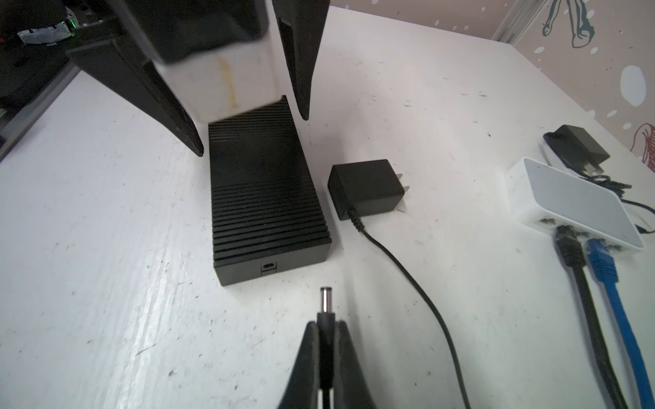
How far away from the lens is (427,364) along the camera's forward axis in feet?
0.45

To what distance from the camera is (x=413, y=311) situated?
5.97 inches

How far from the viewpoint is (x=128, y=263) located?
0.14 m

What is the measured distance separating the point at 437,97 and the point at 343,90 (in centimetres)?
13.9

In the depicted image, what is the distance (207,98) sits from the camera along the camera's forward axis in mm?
67

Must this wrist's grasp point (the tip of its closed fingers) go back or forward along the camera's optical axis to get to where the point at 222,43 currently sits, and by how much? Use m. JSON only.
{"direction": "back", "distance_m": 0.040}

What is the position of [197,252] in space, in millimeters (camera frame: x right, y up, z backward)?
(-82, -30, -146)

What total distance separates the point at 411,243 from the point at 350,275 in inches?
2.26

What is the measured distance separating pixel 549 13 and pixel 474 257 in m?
0.63

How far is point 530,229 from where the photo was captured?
0.706 feet

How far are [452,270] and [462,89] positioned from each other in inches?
11.53

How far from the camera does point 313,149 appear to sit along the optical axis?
216 mm

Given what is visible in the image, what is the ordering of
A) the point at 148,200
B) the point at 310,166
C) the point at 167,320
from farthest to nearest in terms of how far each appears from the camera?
the point at 310,166 → the point at 148,200 → the point at 167,320

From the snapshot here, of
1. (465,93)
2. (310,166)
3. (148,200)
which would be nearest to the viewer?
(148,200)

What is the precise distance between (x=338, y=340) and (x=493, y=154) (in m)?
0.29

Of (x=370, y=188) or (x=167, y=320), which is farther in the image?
(x=370, y=188)

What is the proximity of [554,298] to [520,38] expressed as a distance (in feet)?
2.08

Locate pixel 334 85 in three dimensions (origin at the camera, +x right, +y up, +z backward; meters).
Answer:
(0.011, 0.133, -0.284)

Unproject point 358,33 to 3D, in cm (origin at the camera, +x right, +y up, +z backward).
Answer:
(5.4, 26.3, -38.6)

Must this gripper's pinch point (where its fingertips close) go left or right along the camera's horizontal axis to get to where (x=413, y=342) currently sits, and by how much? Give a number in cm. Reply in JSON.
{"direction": "right", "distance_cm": 5.5}

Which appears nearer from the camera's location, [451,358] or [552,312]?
[451,358]

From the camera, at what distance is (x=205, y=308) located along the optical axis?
130mm

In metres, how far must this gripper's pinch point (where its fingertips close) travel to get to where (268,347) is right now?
0.05

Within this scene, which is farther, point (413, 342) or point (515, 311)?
point (515, 311)

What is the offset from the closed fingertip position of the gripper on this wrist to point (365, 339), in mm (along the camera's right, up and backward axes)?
(24, -27, -43)

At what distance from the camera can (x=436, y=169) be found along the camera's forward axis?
0.23m

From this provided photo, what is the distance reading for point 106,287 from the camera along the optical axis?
0.415 ft
